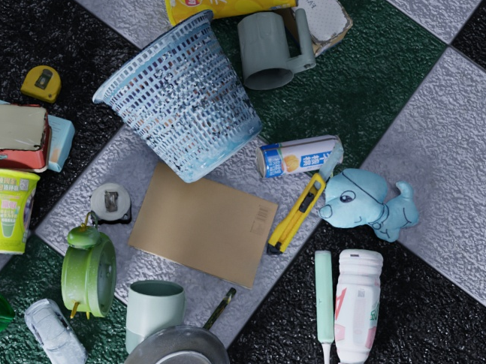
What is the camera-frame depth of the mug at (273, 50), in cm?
113.5
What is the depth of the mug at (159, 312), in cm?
103.3
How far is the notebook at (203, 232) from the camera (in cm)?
110.9
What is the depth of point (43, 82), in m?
1.11
